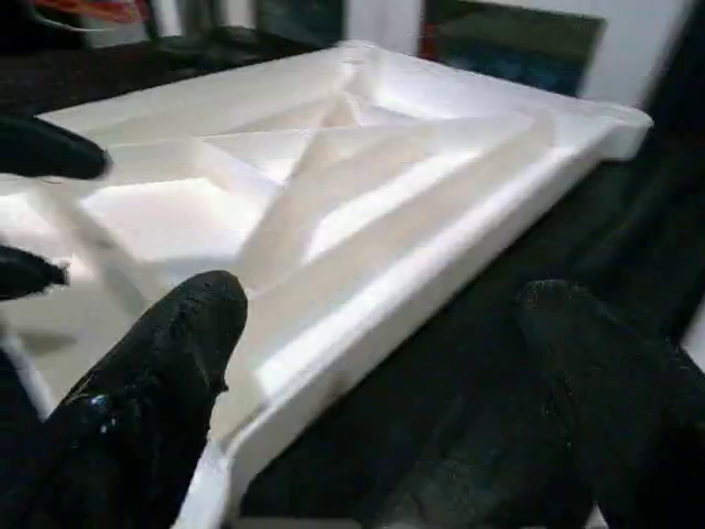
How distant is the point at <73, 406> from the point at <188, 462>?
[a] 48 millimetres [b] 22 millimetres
b
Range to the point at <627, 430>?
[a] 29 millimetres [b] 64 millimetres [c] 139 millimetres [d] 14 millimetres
b
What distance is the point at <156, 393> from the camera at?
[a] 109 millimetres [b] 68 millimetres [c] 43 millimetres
b
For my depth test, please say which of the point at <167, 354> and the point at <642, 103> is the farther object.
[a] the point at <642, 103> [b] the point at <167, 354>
a
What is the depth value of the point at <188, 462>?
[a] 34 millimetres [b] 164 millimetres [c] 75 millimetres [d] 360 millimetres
c
